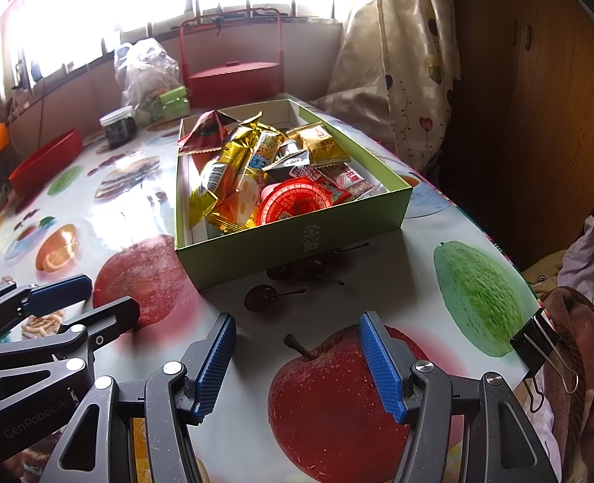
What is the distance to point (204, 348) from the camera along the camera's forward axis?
8.5cm

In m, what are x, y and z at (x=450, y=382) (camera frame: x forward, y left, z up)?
(0.060, -0.050, -0.045)

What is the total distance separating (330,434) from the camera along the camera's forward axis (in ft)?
0.281

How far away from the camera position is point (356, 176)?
184 mm

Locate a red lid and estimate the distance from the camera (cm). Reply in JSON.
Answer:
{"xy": [295, 201], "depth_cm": 14.0}

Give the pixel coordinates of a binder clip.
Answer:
[536, 344]

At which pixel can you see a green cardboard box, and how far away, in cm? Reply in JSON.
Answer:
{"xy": [296, 244], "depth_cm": 14.5}

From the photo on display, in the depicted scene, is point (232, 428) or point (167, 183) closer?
point (232, 428)

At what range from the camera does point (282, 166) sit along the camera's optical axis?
178 millimetres

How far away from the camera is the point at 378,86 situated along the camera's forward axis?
0.579m

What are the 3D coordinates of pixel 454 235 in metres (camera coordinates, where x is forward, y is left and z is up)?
(0.167, -0.122, 0.005)

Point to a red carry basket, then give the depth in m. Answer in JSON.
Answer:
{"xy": [235, 76], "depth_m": 0.412}

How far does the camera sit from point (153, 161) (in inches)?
10.86

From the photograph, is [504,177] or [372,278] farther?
[504,177]

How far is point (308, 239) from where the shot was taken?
0.146 m

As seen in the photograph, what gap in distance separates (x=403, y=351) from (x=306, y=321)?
0.057 metres

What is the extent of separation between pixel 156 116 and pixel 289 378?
0.544 metres

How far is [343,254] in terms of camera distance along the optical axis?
15.8 cm

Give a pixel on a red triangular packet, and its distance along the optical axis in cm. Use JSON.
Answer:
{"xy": [204, 131], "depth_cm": 18.1}

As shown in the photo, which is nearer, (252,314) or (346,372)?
(346,372)

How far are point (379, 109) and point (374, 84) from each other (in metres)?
0.113

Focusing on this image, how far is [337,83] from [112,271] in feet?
2.526
